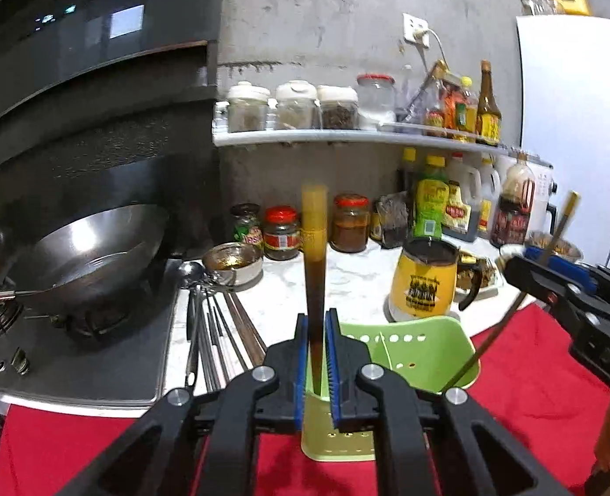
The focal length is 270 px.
**what is distance of point x=102, y=131 to the camera
Roughly is fine.**
about 44 centimetres

**How far does point x=132, y=139 sit from point x=188, y=150? Roughly is fine.**
about 14 centimetres

**For this image, determine the depth of point x=127, y=300. Roughly is fine.**
about 41 centimetres

**At what distance from the camera does point x=529, y=195 appear? Roughly is fine.**
about 56 centimetres

